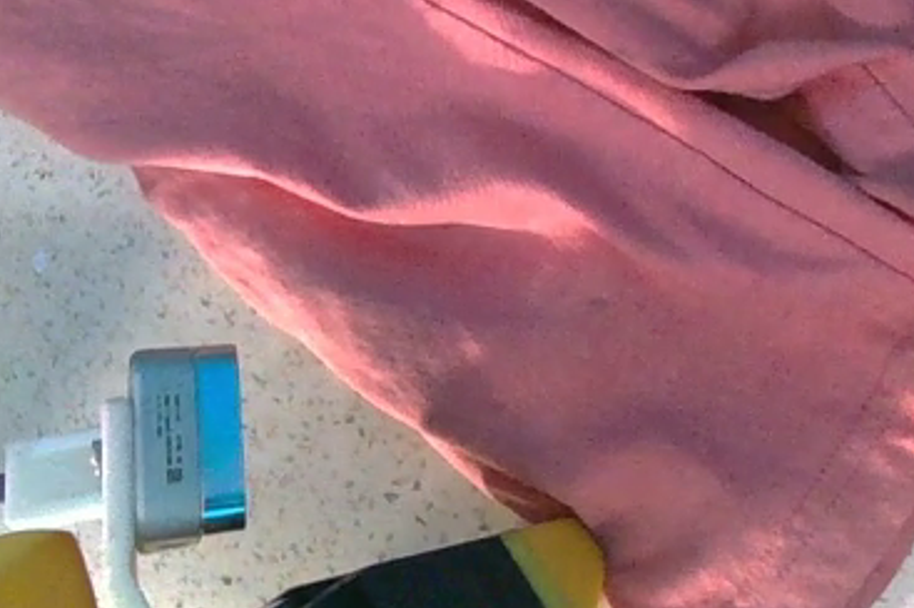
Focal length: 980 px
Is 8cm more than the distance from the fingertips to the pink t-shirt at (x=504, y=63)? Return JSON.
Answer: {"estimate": false}
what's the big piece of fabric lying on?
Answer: a speckled surface
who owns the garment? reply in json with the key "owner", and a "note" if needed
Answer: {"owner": null, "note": "can't tell from the photo"}
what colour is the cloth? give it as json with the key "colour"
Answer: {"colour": "pink"}
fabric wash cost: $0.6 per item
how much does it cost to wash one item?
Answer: $0.6
